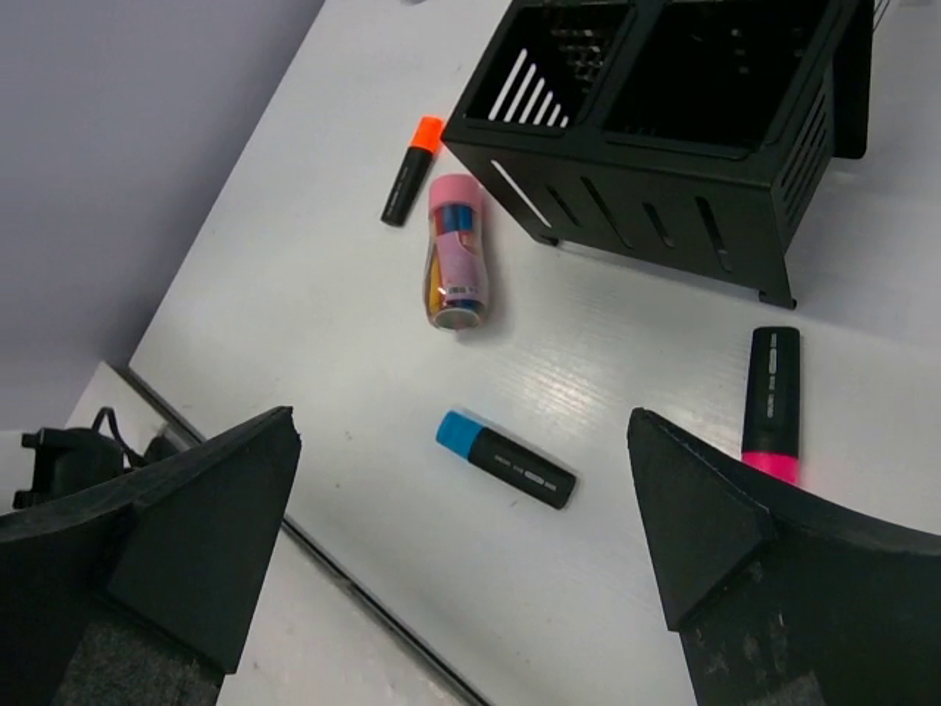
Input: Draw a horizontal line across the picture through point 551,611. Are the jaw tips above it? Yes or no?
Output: Yes.
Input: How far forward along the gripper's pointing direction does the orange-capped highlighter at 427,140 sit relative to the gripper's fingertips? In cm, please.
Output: 39.8 cm.
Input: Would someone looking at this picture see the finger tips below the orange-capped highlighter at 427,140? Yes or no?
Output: Yes.
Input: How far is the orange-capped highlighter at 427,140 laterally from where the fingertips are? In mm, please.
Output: 48 mm to the left.
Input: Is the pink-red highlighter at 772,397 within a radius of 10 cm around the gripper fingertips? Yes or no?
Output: No.
